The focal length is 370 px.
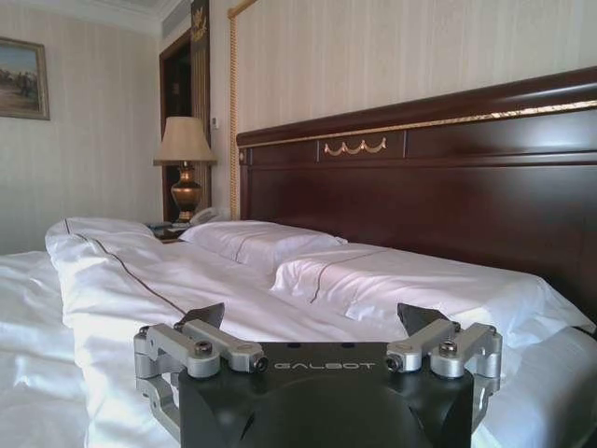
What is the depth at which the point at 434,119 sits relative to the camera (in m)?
1.199

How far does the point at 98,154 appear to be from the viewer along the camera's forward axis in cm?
335.7

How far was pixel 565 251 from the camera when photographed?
95.1 centimetres

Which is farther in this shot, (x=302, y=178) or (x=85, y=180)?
(x=85, y=180)

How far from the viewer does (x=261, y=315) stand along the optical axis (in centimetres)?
56.1

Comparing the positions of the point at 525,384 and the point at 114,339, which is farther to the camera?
the point at 525,384

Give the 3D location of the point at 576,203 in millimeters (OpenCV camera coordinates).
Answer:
(720, -59, 923)

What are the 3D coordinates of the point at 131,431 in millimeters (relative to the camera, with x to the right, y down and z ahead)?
(-168, 212, 376)

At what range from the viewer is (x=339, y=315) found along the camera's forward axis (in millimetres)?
940

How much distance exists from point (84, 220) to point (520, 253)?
5.265 feet

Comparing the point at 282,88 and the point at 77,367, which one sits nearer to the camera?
the point at 77,367

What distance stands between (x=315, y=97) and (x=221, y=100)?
1.036 metres

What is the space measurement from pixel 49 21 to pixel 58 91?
561mm

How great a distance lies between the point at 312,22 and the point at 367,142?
0.735 meters

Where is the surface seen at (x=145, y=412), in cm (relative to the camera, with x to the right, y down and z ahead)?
(-16.1, 20.0, 39.3)

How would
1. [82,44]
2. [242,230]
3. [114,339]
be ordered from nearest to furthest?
1. [114,339]
2. [242,230]
3. [82,44]

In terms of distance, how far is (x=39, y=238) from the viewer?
10.350 ft

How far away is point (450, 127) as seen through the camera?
117.4 centimetres

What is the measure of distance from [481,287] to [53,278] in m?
1.161

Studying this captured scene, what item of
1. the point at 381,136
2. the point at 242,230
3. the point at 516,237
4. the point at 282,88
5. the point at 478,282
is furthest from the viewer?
the point at 282,88

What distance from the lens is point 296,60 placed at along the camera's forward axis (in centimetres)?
185.1

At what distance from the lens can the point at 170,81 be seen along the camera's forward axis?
3.491 metres

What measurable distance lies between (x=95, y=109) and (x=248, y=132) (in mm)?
1892
